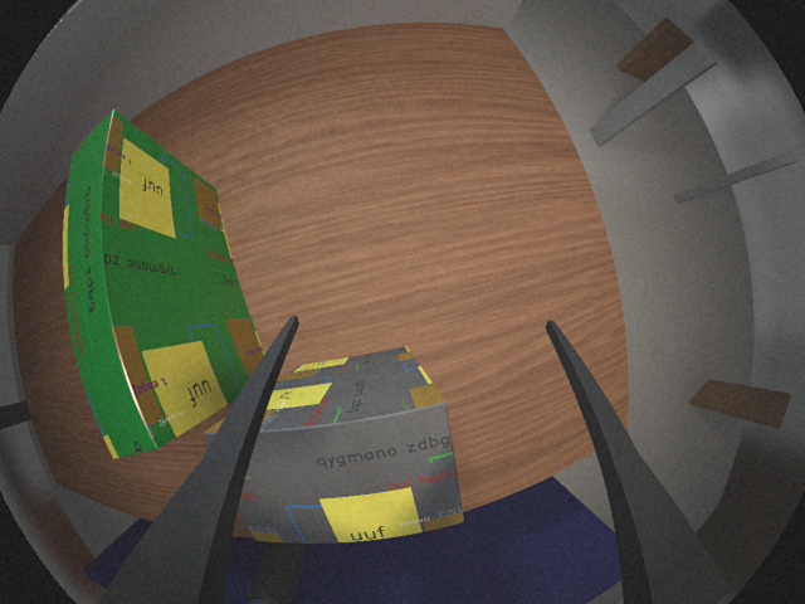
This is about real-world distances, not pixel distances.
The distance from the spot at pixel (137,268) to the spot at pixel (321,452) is 16.5 cm.
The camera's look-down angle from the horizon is 85°.
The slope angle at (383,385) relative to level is 90°.
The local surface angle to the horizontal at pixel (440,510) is 0°.
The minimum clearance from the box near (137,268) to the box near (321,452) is 3.3 cm.
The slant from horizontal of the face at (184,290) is 90°.
